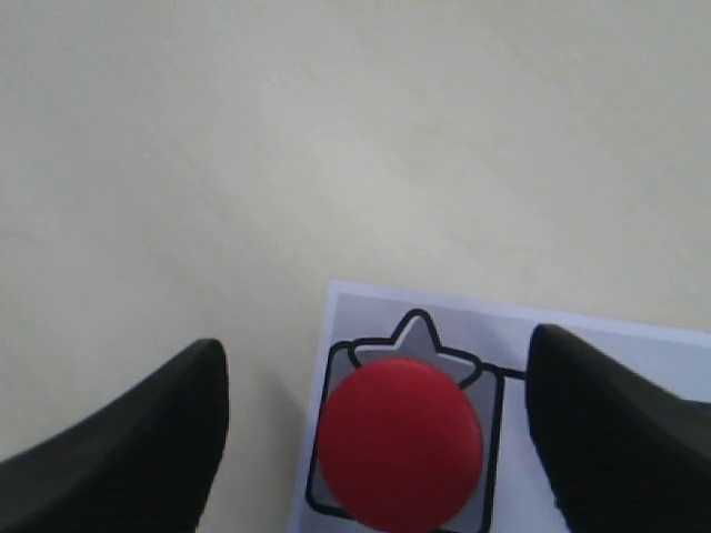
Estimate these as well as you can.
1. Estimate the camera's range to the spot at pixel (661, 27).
Around 7.2 in.
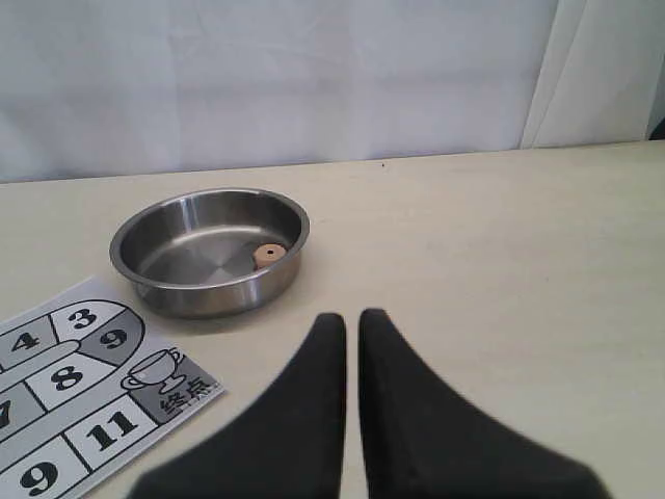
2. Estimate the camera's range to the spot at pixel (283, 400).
Around 3.0 in.
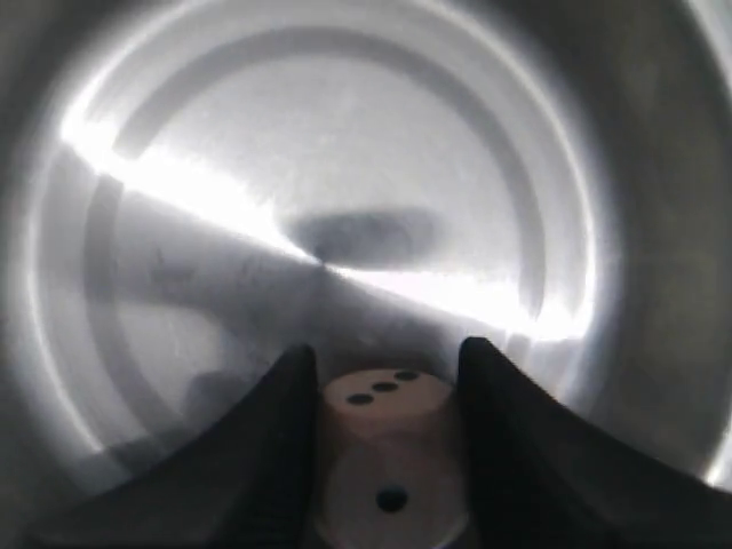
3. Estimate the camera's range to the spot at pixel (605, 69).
Around 5.2 in.
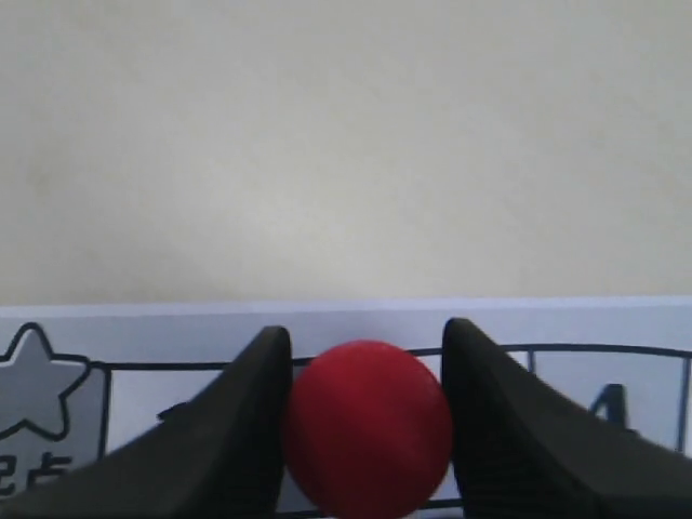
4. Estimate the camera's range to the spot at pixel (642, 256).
Around 7.2 in.
